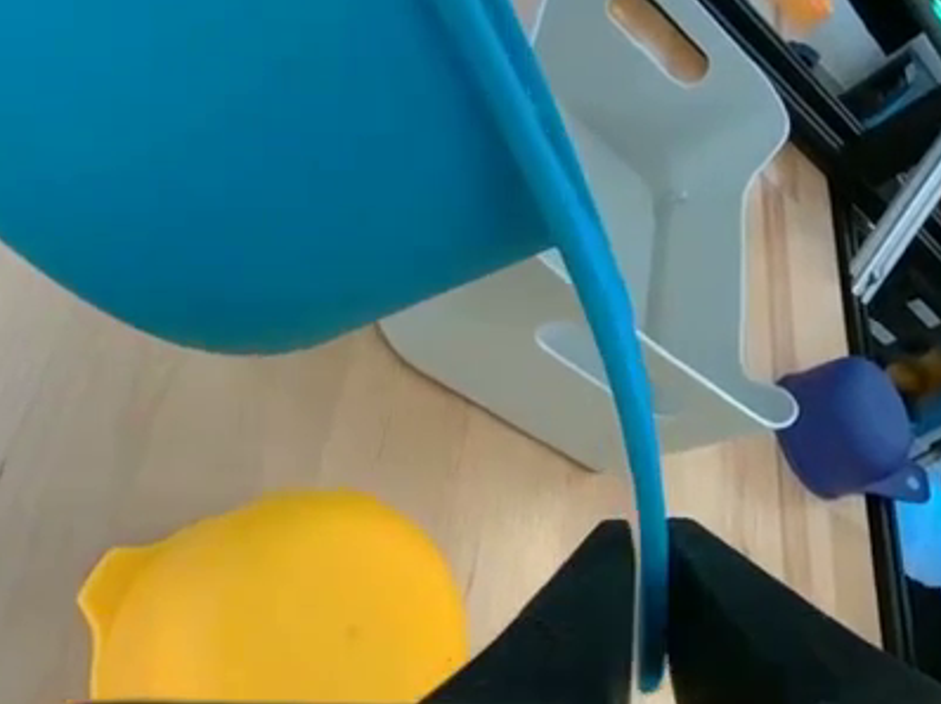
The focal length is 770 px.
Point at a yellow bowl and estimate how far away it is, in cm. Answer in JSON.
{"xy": [289, 605], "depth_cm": 16.3}
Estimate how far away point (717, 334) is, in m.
0.318
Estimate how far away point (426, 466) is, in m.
0.254
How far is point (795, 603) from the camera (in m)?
0.077
